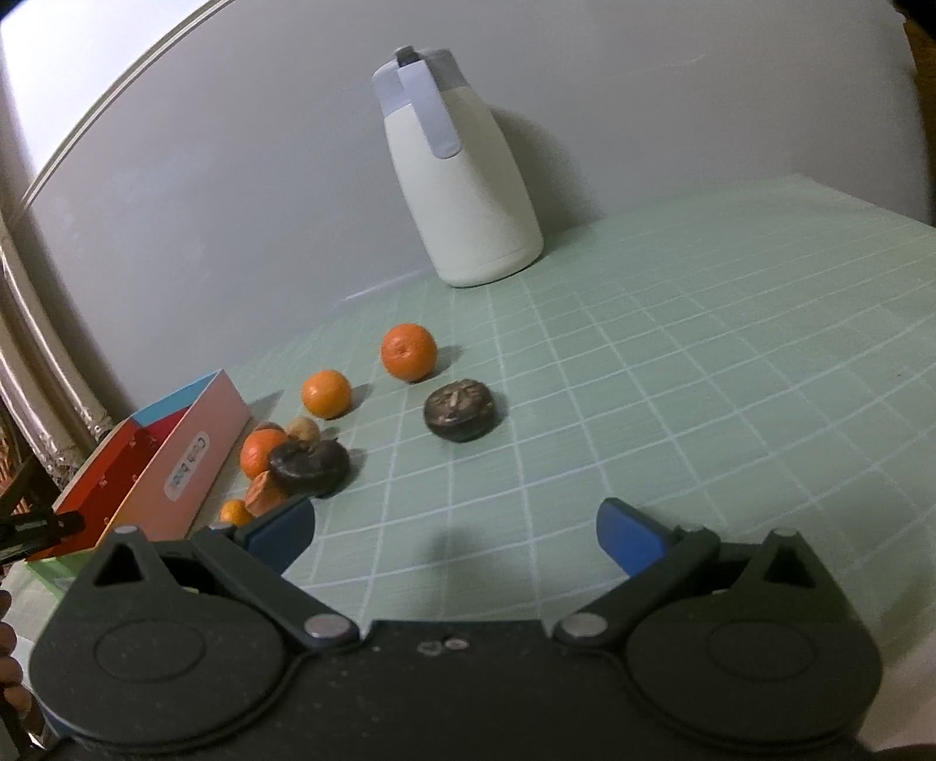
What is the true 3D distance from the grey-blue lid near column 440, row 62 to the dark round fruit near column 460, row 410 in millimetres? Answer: 358 mm
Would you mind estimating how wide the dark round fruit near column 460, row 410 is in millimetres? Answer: 40 mm
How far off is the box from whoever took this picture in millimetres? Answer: 261 mm
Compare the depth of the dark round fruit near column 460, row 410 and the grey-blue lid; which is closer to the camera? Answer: the dark round fruit
